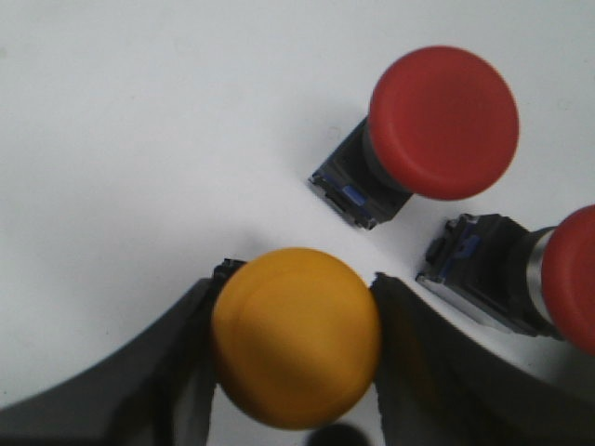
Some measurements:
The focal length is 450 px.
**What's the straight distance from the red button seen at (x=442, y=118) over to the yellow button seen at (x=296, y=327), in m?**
0.062m.

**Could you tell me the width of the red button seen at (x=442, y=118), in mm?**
38mm.

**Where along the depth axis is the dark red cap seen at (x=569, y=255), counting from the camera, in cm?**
11.3cm.

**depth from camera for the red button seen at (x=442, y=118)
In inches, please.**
4.5in.

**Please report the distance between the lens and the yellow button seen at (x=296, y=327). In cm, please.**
9.8cm.

